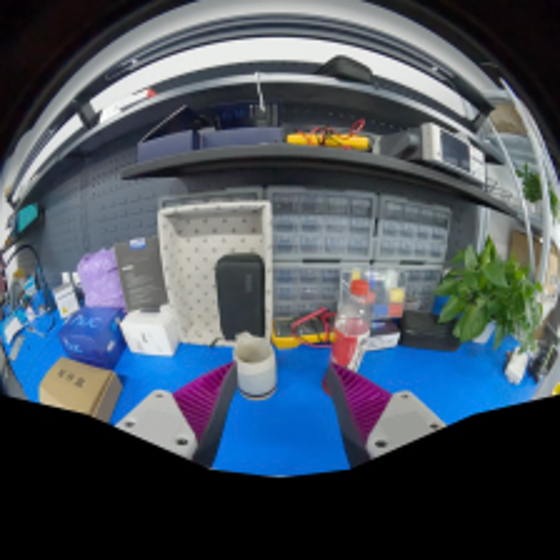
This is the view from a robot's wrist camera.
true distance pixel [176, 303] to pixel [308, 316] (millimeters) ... 340
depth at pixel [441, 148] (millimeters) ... 273
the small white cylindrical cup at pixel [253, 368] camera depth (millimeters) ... 344
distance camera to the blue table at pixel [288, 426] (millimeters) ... 321
